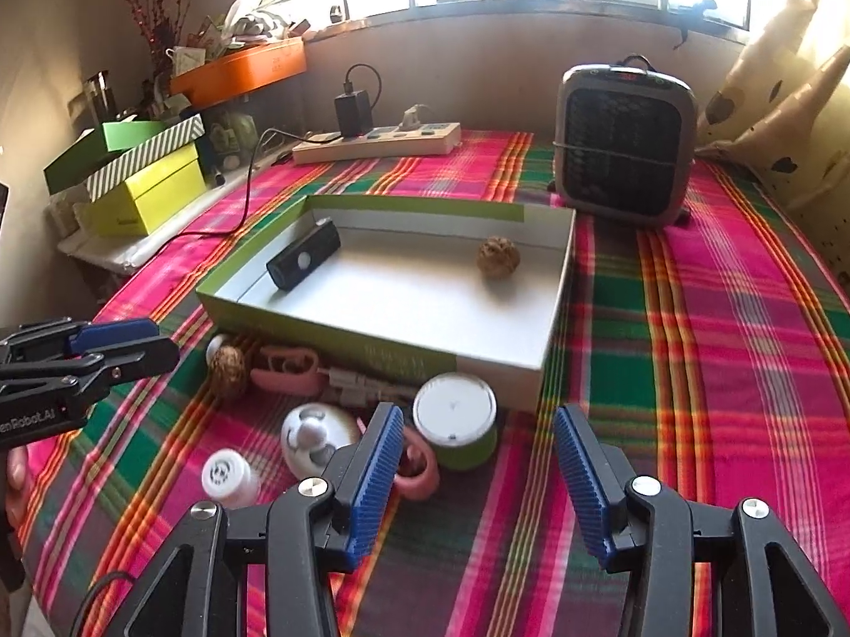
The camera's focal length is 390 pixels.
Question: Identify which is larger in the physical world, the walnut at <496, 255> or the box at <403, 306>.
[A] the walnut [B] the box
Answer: [B] the box

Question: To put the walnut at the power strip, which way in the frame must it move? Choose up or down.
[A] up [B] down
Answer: [A] up

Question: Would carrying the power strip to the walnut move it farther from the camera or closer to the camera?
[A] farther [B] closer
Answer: [B] closer

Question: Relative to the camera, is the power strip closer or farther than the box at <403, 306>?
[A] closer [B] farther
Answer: [B] farther

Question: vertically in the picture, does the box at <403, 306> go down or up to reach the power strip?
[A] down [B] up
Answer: [B] up

